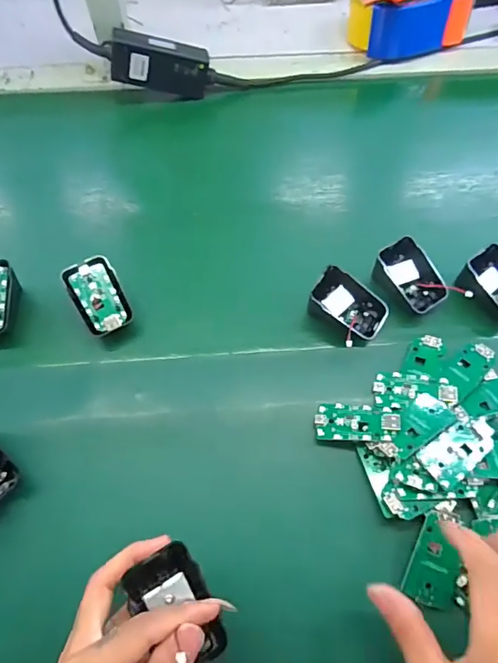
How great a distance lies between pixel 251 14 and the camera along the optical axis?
0.695 metres

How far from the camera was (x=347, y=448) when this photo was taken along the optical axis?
360mm

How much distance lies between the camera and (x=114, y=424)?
369 mm

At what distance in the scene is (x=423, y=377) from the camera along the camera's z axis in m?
0.381

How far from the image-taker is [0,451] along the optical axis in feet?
1.119

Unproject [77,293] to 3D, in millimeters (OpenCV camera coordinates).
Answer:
(-154, -34, 406)

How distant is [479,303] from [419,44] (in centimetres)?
42.2

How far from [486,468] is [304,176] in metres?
0.503

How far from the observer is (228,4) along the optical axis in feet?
2.347

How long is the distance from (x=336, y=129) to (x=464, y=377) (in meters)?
0.464

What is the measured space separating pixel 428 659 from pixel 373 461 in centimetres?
12.8

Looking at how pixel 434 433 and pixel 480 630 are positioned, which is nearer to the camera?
pixel 480 630

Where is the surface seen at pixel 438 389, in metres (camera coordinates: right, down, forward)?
(0.156, 0.047, 0.371)

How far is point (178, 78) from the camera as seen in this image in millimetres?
559

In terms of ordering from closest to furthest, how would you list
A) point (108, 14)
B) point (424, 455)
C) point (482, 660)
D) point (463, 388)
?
point (482, 660), point (424, 455), point (463, 388), point (108, 14)

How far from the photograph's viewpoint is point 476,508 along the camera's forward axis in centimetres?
33.6

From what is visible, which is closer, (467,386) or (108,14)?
(467,386)

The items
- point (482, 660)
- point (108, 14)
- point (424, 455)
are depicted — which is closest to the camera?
point (482, 660)

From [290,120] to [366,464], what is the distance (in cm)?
51.6

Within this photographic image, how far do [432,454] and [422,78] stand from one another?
59.1 centimetres

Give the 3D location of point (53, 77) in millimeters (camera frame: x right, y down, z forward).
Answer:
(-260, -338, 602)

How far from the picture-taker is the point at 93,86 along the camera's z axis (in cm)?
58.9

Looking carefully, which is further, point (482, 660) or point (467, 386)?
point (467, 386)
